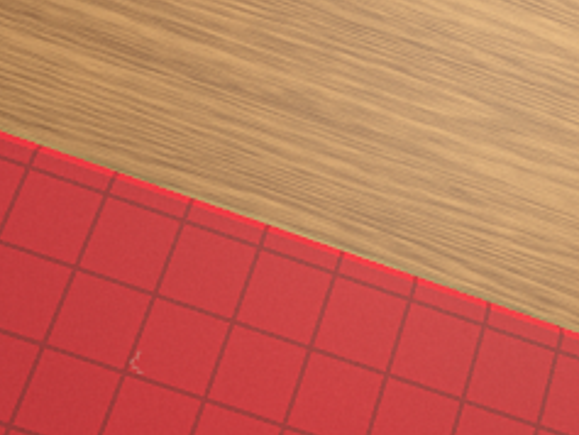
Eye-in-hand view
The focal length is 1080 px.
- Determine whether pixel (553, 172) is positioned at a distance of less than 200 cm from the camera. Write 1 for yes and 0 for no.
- 1
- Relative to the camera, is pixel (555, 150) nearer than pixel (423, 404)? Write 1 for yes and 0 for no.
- 0
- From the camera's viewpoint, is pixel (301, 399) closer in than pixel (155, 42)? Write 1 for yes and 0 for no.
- 1
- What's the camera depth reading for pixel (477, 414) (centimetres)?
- Depth: 20.2 cm.
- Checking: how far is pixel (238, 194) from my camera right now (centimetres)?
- 116.3 cm from the camera.
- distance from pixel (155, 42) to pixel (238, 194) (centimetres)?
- Just about 19.5 cm.
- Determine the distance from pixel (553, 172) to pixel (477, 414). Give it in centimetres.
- Around 103.7 cm.
